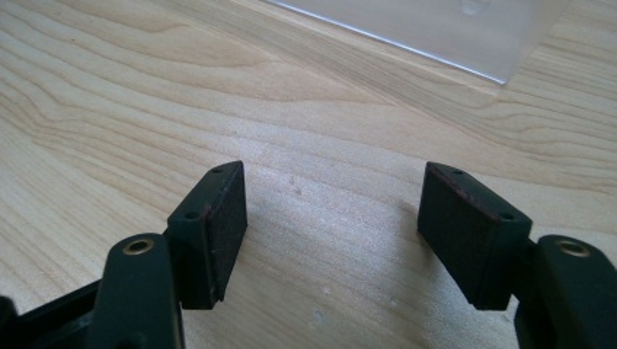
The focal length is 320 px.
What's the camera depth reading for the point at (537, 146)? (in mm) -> approx. 128 millimetres
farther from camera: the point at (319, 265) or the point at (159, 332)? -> the point at (319, 265)
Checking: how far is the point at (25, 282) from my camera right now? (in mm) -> approx. 100 millimetres
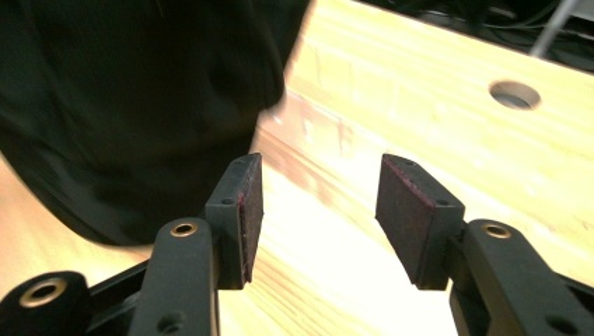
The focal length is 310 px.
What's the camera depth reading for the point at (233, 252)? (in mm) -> approx. 76 millimetres
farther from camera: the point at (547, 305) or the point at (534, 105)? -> the point at (534, 105)
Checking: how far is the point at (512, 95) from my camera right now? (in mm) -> approx. 337 millimetres
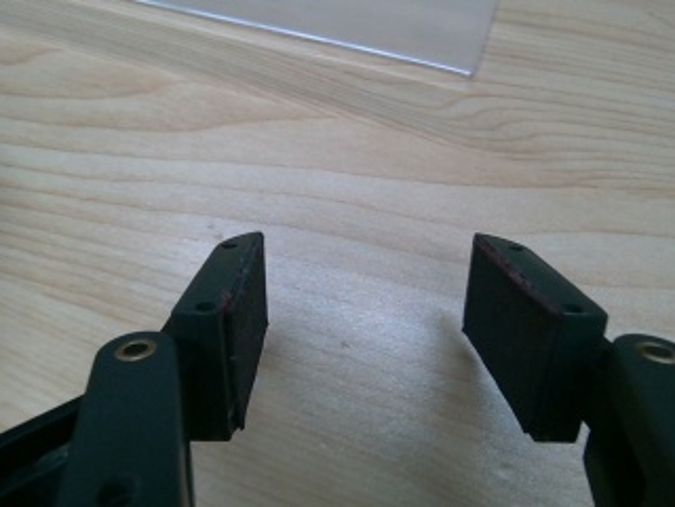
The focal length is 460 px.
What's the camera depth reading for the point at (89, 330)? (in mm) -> approx. 117 millimetres
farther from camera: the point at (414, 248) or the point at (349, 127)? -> the point at (349, 127)
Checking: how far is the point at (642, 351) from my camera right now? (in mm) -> approx. 67 millimetres
